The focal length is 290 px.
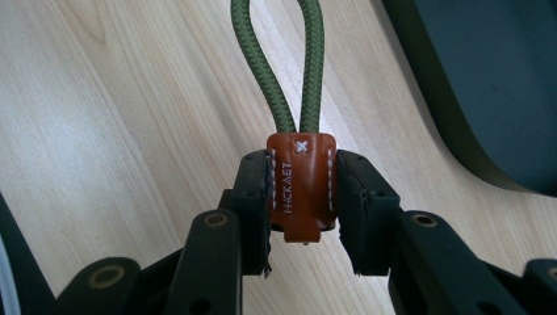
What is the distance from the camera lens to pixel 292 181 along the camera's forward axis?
3.70 inches

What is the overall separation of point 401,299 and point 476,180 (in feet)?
0.563

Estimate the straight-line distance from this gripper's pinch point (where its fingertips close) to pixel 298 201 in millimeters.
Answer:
19

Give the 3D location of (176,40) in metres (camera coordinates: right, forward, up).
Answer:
(-0.067, 0.188, 0.078)

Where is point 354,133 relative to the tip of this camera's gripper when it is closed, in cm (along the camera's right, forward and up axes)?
(4.3, 8.2, 2.5)

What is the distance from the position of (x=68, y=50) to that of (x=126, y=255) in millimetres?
138

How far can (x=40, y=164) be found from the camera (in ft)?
0.595

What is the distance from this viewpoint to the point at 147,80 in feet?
0.611

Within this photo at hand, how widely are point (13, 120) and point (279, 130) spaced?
189 mm

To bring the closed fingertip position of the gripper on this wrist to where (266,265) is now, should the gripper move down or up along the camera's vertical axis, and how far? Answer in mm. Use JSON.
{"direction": "down", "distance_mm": 23}

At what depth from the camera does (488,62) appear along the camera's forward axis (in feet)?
0.657

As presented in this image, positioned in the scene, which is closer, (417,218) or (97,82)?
(417,218)

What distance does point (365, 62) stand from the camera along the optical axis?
195mm

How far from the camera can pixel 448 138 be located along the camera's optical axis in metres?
0.193

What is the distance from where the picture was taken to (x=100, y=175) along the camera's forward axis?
0.184m

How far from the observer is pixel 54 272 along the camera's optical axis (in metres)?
0.181

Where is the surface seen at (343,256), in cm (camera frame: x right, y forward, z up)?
(4.5, 19.3, -6.7)

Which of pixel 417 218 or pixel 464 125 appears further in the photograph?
pixel 464 125

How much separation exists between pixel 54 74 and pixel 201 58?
95 mm

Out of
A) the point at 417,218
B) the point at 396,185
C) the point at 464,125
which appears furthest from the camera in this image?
the point at 396,185

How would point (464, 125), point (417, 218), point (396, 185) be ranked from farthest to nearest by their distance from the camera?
point (396, 185)
point (464, 125)
point (417, 218)

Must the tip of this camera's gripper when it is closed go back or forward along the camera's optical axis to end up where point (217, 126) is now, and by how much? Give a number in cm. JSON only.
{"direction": "forward", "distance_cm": 7.6}

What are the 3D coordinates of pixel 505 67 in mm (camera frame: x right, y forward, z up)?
(162, 201, 65)

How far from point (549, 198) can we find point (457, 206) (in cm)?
6.9

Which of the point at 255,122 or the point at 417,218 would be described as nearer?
the point at 417,218

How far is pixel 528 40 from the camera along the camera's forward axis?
20.2 centimetres

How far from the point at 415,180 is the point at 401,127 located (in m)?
0.038
